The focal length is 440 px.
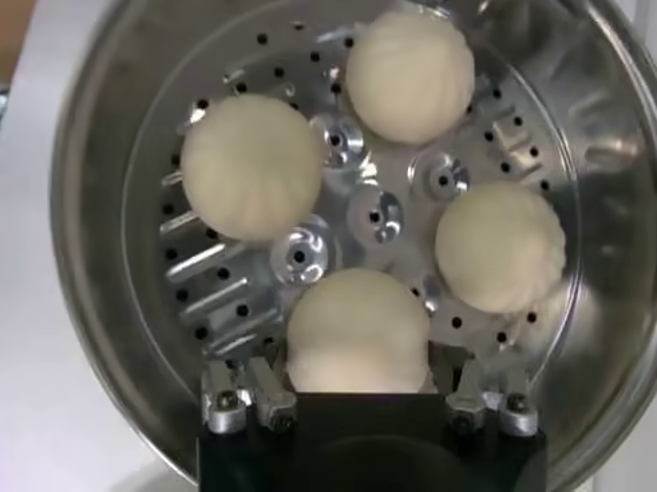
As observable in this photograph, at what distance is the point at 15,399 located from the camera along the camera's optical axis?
1.155 ft

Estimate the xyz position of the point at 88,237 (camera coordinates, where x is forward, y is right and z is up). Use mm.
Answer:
(182, -99, 4)

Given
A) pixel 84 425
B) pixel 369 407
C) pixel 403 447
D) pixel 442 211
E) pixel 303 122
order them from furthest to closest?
pixel 84 425 → pixel 442 211 → pixel 303 122 → pixel 369 407 → pixel 403 447

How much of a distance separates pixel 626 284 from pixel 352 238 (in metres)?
0.145

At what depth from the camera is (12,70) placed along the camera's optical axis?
3.552 ft

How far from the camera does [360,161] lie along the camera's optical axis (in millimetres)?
263

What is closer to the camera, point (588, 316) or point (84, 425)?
point (588, 316)

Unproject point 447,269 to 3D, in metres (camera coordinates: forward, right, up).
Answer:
(0.249, 0.068, -0.013)

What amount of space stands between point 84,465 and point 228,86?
1.047 feet

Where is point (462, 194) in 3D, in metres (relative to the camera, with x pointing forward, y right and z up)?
(0.254, 0.078, 0.030)

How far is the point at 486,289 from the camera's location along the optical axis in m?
0.236

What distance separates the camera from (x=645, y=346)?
0.201m

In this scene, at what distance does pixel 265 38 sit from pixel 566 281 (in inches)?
9.09

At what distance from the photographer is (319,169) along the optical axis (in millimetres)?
232

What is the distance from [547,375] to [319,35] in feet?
0.789

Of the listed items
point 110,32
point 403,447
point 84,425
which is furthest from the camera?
point 84,425

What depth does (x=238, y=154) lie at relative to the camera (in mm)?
213

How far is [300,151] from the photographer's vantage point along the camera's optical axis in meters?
0.222

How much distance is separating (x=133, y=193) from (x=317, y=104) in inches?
4.64

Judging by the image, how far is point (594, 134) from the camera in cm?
24.4

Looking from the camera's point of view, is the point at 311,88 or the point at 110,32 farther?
the point at 311,88

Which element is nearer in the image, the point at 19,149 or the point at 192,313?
the point at 192,313

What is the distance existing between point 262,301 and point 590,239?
0.190m
